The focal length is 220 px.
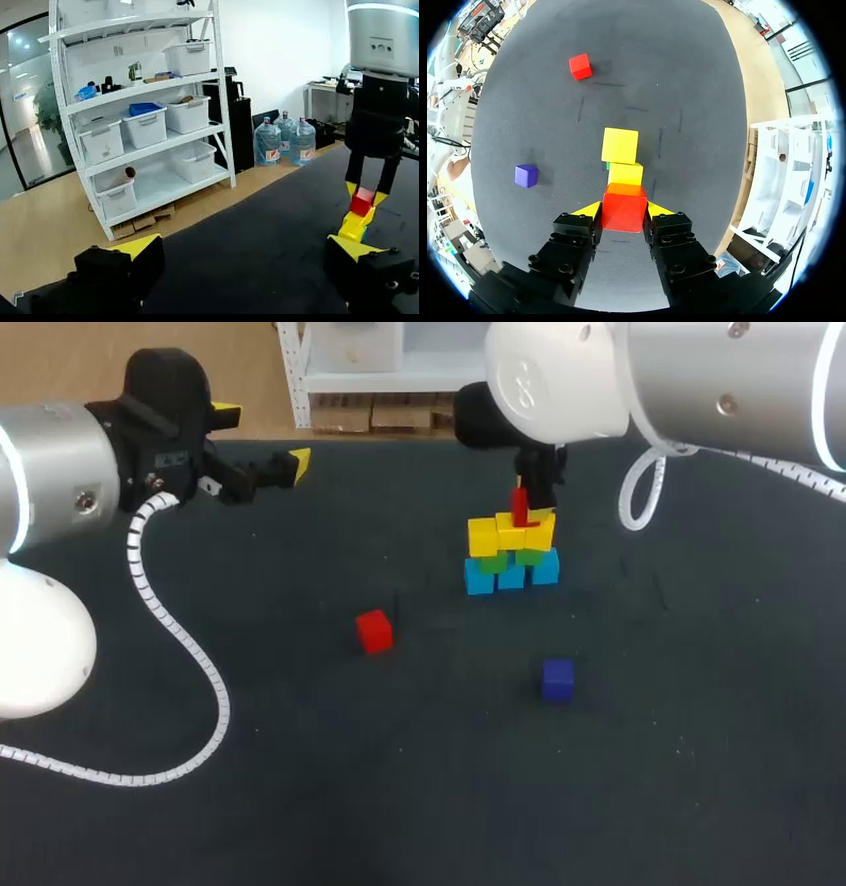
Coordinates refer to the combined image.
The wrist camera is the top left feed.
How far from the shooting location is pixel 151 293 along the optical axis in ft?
1.012

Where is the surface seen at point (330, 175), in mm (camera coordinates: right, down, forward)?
(333, 53, 557)

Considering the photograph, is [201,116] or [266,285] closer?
[266,285]

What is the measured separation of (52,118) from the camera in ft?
7.692

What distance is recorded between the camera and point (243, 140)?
1.980 meters

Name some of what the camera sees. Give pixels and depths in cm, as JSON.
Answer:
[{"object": "tower", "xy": [352, 229], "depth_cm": 26.0}]

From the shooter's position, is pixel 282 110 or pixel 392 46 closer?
pixel 392 46

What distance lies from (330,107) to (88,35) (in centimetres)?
292.2

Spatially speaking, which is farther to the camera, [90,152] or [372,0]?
[90,152]

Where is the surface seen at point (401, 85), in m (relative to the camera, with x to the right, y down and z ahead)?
(0.210, -0.083, 0.172)

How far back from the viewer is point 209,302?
285 millimetres

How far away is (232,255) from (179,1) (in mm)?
1553

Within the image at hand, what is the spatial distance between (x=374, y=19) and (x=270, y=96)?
2.283 meters

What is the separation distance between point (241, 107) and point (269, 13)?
47.19 inches

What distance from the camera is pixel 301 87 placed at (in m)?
2.507

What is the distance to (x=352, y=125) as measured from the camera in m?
0.221

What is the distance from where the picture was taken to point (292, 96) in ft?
8.154

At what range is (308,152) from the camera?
1.977 meters
